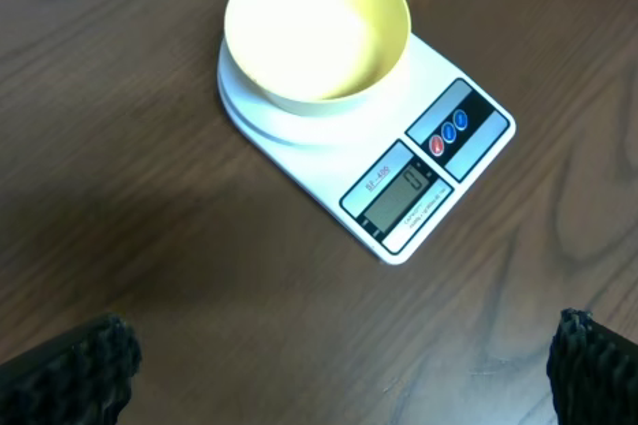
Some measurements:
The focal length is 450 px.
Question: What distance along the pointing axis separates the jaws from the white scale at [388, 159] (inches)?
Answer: 8.9 in or so.

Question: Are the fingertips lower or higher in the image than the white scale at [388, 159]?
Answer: In the image, the fingertips appear lower than the white scale at [388, 159].

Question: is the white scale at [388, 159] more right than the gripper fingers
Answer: yes

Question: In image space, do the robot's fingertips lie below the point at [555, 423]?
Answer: No.

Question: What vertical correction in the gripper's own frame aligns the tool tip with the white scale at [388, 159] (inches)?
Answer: Move 2.1 in down.

